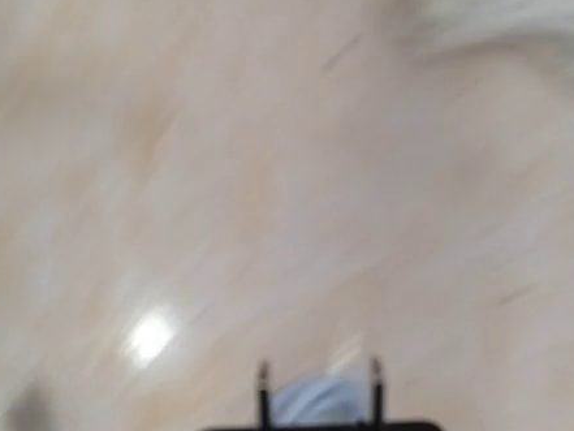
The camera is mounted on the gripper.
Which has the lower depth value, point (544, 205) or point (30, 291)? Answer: Point (30, 291)
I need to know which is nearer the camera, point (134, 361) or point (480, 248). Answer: Point (134, 361)
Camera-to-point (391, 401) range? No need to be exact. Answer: 12 inches
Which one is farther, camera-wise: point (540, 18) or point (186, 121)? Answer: Point (540, 18)
